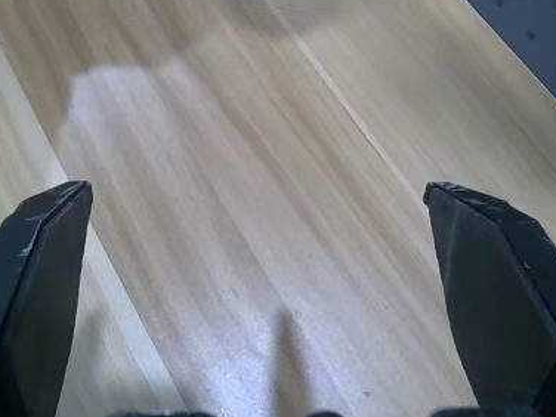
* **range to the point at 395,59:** 307 millimeters.
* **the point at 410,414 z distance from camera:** 245 millimeters.
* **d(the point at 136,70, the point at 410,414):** 200 millimeters.
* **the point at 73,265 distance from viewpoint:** 113 millimeters.
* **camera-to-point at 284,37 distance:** 306 millimeters.
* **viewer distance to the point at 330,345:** 251 millimeters.
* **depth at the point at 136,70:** 288 millimeters.
